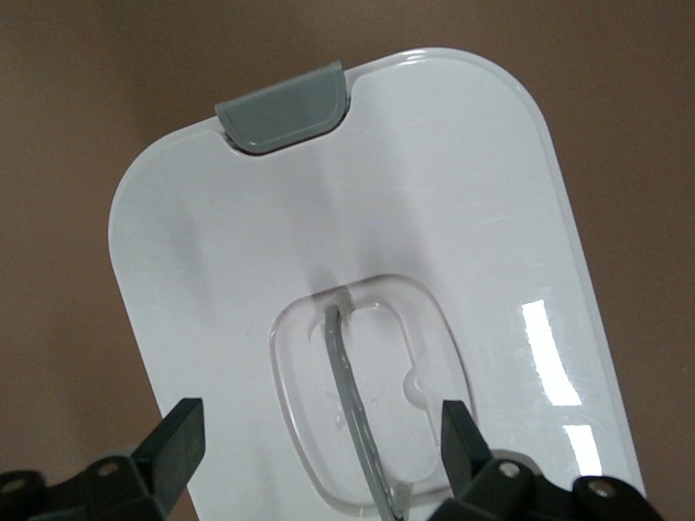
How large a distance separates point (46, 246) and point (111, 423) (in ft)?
0.587

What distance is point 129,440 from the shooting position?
1.331 ft

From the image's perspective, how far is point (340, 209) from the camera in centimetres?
21.0

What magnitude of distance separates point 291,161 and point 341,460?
0.519 ft

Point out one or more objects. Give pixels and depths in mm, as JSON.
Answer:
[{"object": "grey clip", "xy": [282, 108], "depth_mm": 203}, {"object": "handle bar", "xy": [348, 373], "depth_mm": 220}]

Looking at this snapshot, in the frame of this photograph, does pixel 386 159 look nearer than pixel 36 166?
Yes

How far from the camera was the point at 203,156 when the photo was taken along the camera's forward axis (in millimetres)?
213

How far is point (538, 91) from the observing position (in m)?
0.344

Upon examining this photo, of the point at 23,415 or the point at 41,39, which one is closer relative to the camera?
the point at 41,39

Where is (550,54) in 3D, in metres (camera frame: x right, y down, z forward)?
(0.163, -0.165, 0.340)

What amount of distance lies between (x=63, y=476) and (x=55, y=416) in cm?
6.0

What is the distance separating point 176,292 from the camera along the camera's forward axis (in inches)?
8.83

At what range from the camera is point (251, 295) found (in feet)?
0.723

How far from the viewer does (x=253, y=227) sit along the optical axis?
0.708 feet

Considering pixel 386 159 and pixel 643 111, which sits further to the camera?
pixel 643 111

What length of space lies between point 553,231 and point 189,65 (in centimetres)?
32.7

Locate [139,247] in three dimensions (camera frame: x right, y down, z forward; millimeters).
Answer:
(-109, -7, 224)

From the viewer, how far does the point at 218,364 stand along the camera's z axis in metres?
0.226
